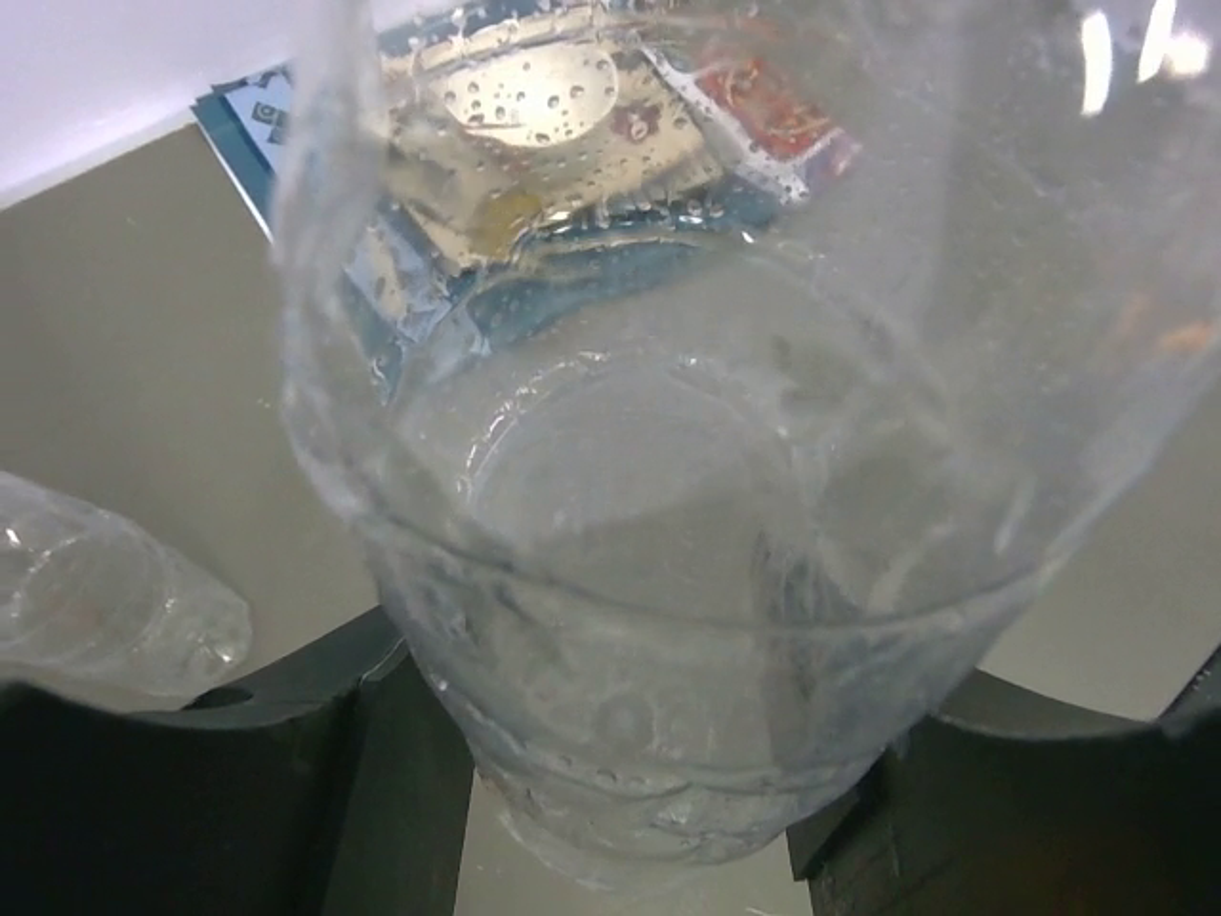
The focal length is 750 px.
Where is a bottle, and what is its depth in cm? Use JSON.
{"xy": [103, 605], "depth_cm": 27.7}
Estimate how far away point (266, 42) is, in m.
0.562
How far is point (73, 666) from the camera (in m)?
0.283
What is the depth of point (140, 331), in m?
0.466
